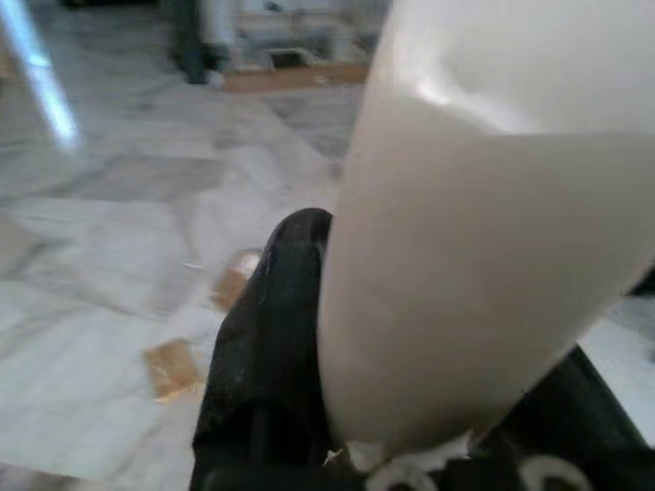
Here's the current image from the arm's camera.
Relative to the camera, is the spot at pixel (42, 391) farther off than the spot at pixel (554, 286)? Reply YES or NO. YES
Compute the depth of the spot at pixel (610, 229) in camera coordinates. about 5.6 centimetres
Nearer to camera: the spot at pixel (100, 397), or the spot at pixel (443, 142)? the spot at pixel (443, 142)
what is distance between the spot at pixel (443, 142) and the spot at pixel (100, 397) about 100.4 centimetres
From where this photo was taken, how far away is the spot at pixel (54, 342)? about 94.7 centimetres
